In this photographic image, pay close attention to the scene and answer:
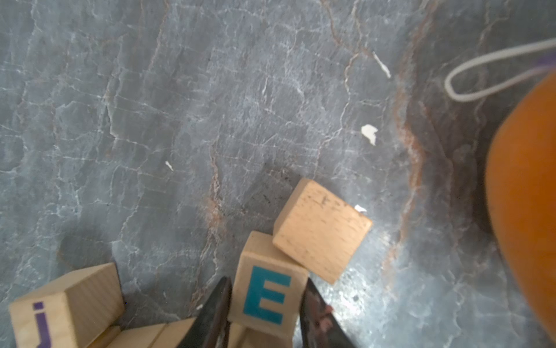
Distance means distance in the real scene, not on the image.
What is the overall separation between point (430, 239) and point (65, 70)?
22.9 cm

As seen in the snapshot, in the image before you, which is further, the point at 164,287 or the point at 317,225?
the point at 164,287

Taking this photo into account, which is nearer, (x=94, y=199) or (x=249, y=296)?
(x=249, y=296)

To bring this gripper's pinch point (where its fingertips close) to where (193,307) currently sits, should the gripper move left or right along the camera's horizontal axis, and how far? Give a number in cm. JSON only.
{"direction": "left", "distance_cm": 4.4}

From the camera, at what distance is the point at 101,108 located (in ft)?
0.381

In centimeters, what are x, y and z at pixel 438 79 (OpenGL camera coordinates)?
(9.0, 4.6, -10.2)

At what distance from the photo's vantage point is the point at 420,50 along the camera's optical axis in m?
0.102

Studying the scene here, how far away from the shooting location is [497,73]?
0.100 metres

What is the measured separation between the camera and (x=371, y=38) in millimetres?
104

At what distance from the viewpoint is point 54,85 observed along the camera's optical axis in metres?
0.118

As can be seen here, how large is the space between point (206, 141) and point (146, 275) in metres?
0.083

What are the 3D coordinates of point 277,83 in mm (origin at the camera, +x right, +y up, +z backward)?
(5, 47, -108)

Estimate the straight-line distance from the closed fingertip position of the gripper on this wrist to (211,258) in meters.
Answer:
0.038

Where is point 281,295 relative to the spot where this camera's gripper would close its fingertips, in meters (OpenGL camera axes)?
(0.005, 0.005, 0.017)

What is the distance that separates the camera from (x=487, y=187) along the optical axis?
0.267 feet

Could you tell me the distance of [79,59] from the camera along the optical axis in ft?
0.382

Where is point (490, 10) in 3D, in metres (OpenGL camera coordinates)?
(0.114, 0.077, -0.099)

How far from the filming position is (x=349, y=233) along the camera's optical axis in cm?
7.7

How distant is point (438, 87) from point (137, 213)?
0.180 metres

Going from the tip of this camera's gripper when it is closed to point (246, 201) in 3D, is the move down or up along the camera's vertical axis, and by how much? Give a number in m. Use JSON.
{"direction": "up", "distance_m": 0.036}

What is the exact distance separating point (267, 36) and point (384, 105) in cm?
7.3

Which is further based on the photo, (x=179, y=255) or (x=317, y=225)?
(x=179, y=255)

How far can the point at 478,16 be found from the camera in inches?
3.92

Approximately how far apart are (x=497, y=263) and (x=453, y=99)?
0.083 meters
